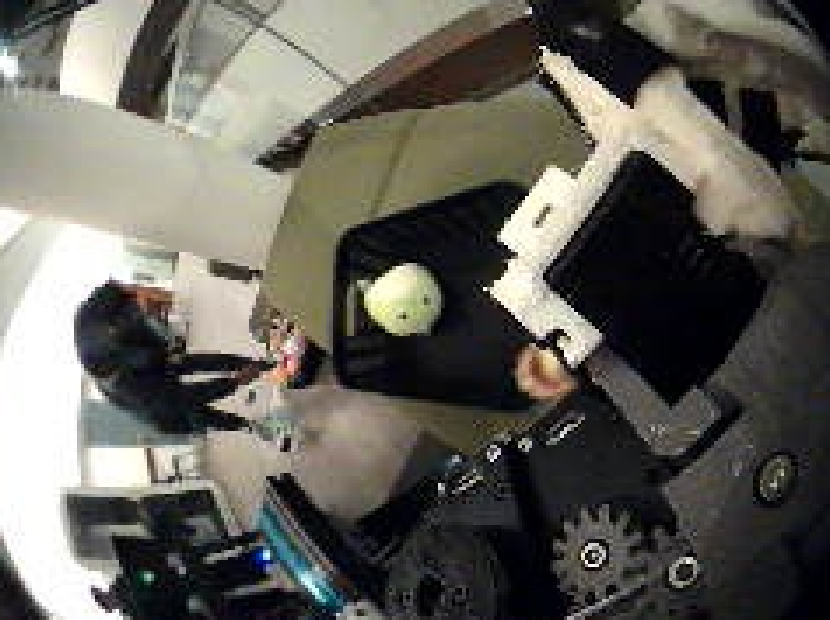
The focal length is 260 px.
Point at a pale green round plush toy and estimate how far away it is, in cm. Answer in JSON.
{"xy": [404, 299], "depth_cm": 43.1}
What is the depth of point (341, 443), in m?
1.259
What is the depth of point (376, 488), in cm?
109.4
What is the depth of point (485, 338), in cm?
45.0
